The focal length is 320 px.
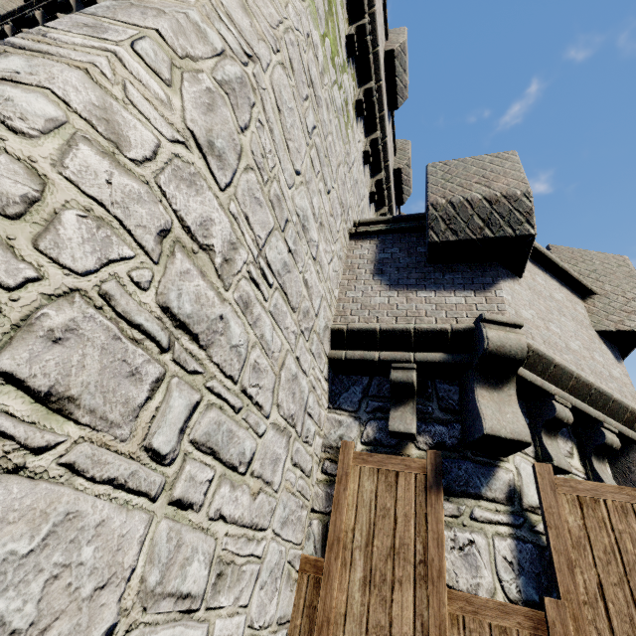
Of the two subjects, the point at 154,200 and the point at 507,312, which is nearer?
the point at 154,200

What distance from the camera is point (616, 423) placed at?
4.48m

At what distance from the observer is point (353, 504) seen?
357 cm

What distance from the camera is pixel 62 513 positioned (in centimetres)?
116

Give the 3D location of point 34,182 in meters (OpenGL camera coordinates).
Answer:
(-1.04, 0.50, -1.17)

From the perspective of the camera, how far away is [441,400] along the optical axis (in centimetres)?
404

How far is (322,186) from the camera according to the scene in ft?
13.8

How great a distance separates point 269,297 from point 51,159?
1.69 meters

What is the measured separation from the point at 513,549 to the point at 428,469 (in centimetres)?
99

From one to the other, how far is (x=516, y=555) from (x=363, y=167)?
23.1 ft

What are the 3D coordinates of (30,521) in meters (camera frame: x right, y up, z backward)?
(-0.96, -0.68, -1.07)

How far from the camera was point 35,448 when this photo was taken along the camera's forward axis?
1.08 metres

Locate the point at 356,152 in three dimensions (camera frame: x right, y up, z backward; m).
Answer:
(0.77, 3.33, -6.39)

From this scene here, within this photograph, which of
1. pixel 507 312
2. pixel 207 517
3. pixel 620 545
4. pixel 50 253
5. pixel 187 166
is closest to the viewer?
pixel 50 253

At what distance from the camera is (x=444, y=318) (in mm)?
4258

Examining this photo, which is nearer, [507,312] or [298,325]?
[298,325]

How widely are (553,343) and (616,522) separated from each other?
2166mm

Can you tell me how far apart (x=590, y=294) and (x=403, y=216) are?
12.2ft

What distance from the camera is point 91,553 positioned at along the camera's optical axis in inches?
49.7

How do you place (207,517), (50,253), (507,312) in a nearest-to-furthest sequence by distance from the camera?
(50,253), (207,517), (507,312)

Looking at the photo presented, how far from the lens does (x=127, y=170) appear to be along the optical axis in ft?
4.82

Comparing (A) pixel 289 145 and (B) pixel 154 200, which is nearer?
(B) pixel 154 200

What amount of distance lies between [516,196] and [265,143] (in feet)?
11.9
